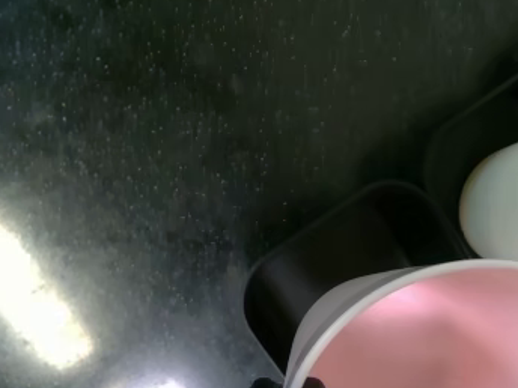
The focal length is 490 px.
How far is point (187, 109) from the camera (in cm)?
21.8
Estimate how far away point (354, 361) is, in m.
0.156
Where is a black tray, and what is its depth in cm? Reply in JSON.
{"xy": [386, 232], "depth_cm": 23.2}
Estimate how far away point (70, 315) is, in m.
0.219
